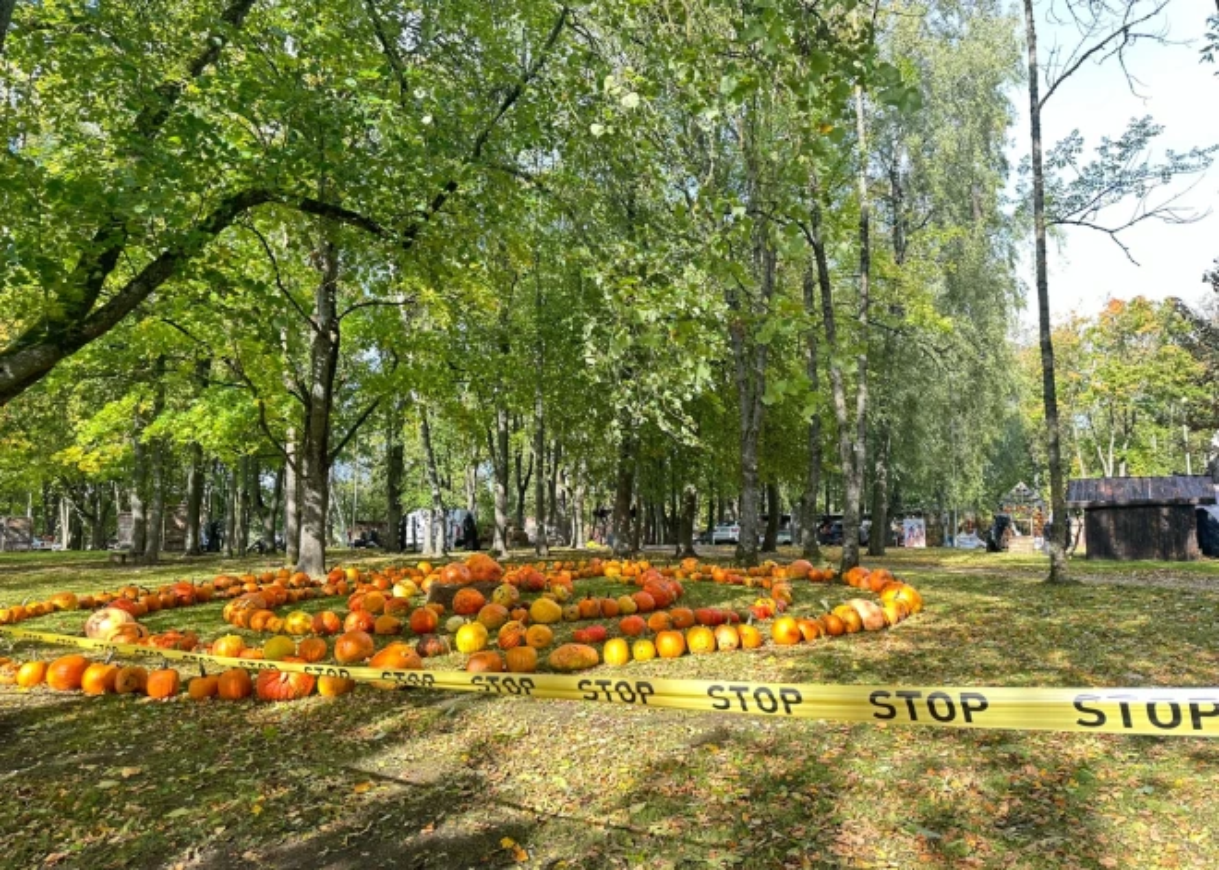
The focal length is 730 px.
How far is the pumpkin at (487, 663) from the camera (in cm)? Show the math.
Opposite edges: (465, 664), (504, 664)
Physical size ≈ 35.5 cm
Apparent size = 504 - 465 = 39 px
Distance from the camera = focal length · physical size / apparent size = 730 · 35.5 / 39 = 664.5 cm
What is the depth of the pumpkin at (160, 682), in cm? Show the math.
Opposite edges: (145, 684), (180, 684)
Physical size ≈ 31.0 cm
Apparent size = 180 - 145 = 35 px
Distance from the camera = focal length · physical size / apparent size = 730 · 31.0 / 35 = 646.6 cm
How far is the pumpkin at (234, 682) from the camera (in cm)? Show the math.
Opposite edges: (217, 683), (253, 683)
Physical size ≈ 31.8 cm
Apparent size = 253 - 217 = 36 px
Distance from the camera = focal length · physical size / apparent size = 730 · 31.8 / 36 = 644.8 cm
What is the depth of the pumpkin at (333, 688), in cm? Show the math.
Opposite edges: (316, 683), (354, 686)
Physical size ≈ 33.5 cm
Apparent size = √((354 - 316)² + (686 - 683)²) = 38 px
Distance from the camera = focal length · physical size / apparent size = 730 · 33.5 / 38 = 643.6 cm
